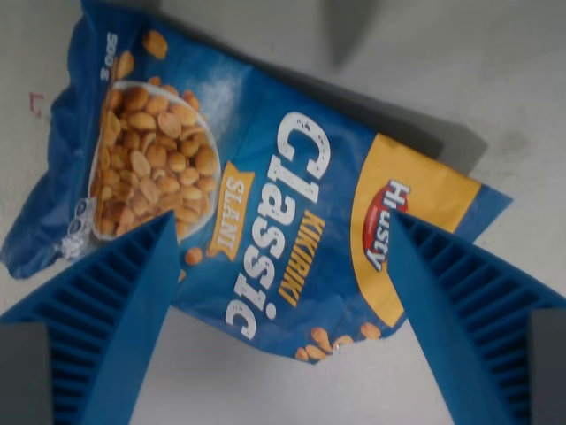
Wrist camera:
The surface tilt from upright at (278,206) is 81 deg.
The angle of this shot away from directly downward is 22 deg.
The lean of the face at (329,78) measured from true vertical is 90 deg.
